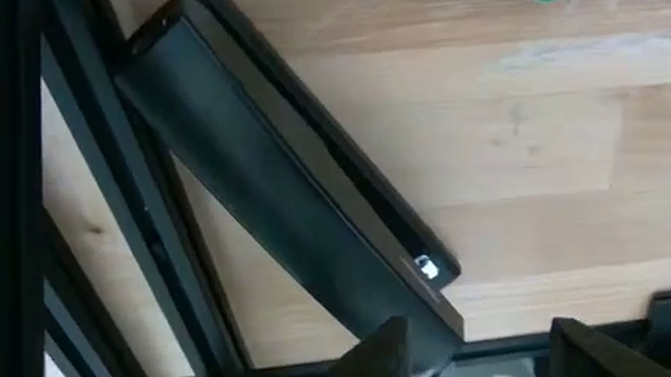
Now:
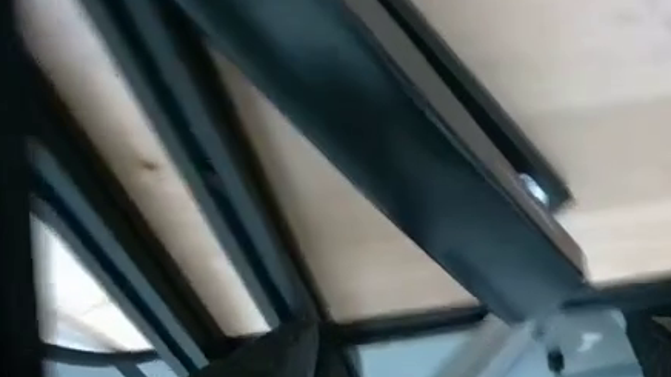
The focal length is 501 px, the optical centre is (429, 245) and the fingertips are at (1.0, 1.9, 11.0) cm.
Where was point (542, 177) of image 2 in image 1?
[436, 257]
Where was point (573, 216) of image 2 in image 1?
[461, 285]
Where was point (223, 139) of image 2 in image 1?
[170, 213]
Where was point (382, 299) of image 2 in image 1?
[298, 351]
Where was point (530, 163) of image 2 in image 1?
[426, 246]
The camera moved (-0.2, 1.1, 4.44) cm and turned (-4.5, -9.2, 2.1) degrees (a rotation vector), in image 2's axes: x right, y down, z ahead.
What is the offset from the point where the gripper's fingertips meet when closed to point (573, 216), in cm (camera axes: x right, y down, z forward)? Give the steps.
In image 1: (461, 285)
Lens distortion: small
Without the rotation = (461, 285) rotated by (4.5, 9.2, -2.1) degrees = (544, 243)
Disparity in x = 544 - 573 = -29 px
Pixels from centre = 544 - 429 = 115 px
Depth = (focal length * move right - pixels from centre * move ahead) / disparity = (501 * (-0.2) - 115 * 4.44) / (-29) = (-100.2 - 510.6) / (-29) = -610.8 / (-29) = 21.1 cm
Right of the camera = (x - centre x) * depth / focal length = (573 - 429) * 21.1 / 501 = 6.1 cm
Down from the camera = (y - centre y) * depth / focal length = (216 - 245) * 21.1 / 501 = -1.2 cm
From the fingertips = (right, down, depth) - fingertips = (6.1, -1.2, 21.1) - (1.0, 1.9, 11.0) = (5.1, -3.1, 10.1) cm
Between the fingers? no
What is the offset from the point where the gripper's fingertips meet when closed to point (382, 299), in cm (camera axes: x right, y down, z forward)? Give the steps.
In image 1: (298, 351)
Lens distortion: small, but the parallax is too slight for a reliable depth
Depth by eye ≈ 24.2 cm
Right of the camera = (x - centre x) * depth / focal length = (382 - 429) * 24.2 / 501 = -2.3 cm
Down from the camera = (y - centre y) * depth / focal length = (299 - 245) * 24.2 / 501 = 2.6 cm
From the fingertips = (right, down, depth) - fingertips = (-2.3, 2.6, 24.2) - (1.0, 1.9, 11.0) = (-3.3, 0.7, 13.2) cm
Between the fingers? no
